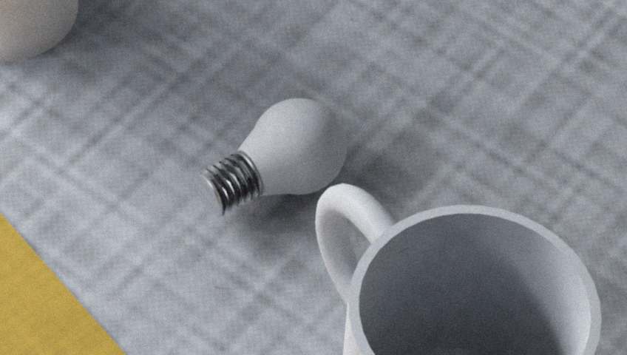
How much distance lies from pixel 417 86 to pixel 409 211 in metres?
0.055

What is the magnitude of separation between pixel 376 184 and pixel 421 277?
8.5cm

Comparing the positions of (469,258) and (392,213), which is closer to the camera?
(469,258)

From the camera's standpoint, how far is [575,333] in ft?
1.910

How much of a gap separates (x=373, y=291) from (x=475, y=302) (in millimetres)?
45

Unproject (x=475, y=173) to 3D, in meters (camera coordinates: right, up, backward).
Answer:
(0.056, 0.001, -0.686)

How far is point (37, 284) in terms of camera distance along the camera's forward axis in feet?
2.137

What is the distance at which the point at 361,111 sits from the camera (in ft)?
2.299

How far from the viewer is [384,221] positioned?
58.8 centimetres

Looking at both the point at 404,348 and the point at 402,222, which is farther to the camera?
the point at 404,348

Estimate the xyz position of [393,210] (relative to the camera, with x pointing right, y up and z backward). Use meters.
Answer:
(0.027, -0.011, -0.676)

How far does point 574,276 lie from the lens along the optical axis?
57.2cm

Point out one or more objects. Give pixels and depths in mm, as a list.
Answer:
- mug (455, 281): 608 mm

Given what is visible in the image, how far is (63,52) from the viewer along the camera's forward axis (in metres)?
0.712

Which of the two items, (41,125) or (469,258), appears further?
(41,125)

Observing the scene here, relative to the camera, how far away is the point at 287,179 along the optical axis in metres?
0.658

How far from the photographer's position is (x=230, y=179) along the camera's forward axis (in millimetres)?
653

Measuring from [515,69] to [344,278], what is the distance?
0.423 feet
